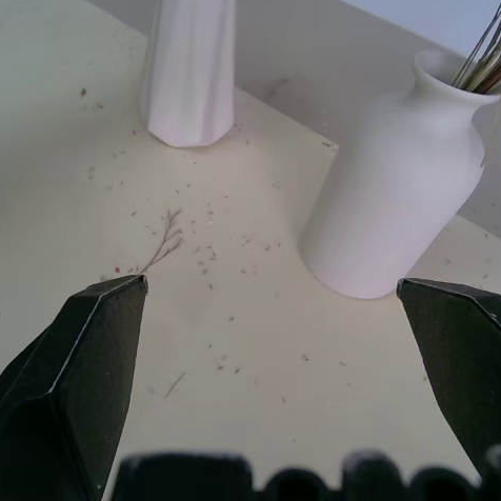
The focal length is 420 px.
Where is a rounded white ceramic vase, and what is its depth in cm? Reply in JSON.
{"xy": [406, 169], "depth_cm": 20.2}
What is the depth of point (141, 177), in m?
0.302
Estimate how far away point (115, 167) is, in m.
0.304
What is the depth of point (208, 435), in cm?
19.5
